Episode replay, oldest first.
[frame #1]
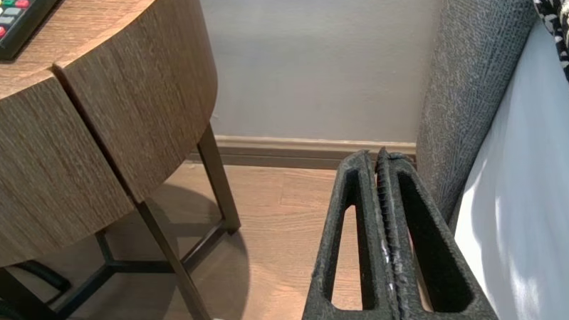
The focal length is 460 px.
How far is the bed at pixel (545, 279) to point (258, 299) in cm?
52.5

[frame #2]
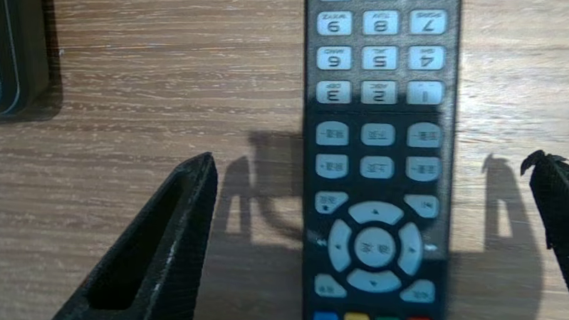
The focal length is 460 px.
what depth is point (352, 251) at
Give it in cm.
15.0

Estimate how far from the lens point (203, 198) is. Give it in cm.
10.2

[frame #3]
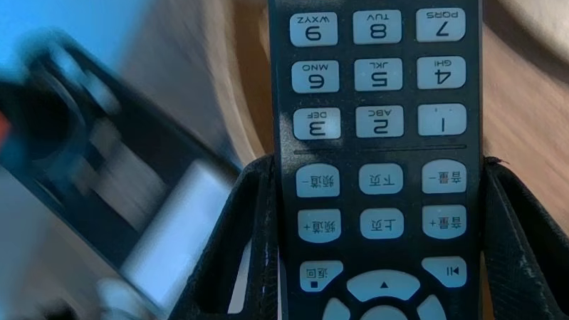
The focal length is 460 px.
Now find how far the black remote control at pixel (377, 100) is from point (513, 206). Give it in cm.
3.7

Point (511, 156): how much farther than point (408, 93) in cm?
22.3

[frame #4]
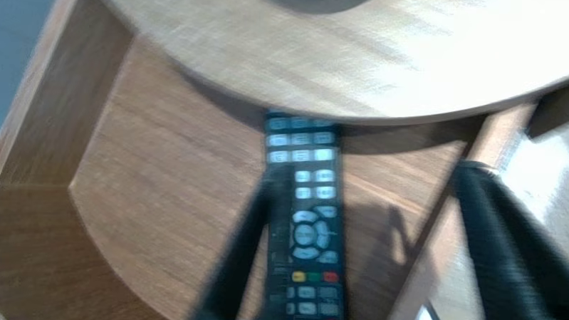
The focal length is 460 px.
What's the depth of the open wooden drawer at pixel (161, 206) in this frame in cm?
34.9

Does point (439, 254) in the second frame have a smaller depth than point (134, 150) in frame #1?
Yes

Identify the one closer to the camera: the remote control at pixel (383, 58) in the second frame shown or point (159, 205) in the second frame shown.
point (159, 205) in the second frame shown

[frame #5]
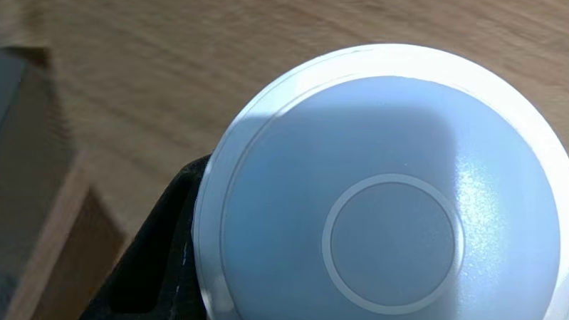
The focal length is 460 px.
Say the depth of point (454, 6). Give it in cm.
18.1

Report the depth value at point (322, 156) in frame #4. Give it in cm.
30.5

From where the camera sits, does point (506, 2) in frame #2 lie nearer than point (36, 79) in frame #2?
Yes

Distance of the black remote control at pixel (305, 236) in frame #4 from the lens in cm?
30.3

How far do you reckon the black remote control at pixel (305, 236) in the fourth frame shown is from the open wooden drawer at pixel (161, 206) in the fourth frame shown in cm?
11.6

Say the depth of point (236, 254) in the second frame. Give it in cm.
17.8

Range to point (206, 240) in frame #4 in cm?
33.7

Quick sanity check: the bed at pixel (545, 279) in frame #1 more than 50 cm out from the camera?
No

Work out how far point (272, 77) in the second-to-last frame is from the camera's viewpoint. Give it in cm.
22.0

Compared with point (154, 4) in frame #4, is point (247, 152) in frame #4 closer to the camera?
No

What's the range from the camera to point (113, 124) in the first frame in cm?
36.1

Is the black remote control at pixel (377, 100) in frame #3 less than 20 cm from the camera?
Yes

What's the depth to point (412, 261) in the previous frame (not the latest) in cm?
29.7

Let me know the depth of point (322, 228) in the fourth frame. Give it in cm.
30.1

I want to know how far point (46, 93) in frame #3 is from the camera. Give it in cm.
46.6

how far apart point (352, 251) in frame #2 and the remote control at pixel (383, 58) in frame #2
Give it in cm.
6.3

